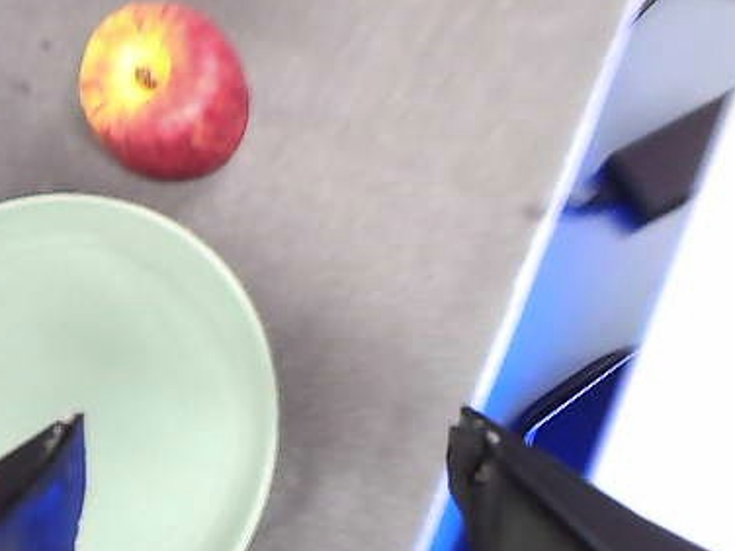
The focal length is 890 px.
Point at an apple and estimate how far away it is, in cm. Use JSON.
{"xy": [163, 88], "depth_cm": 35.7}
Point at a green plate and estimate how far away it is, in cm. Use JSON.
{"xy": [49, 307], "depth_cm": 39.8}
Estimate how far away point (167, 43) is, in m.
0.36
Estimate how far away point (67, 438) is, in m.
0.12
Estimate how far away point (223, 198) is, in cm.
40.5
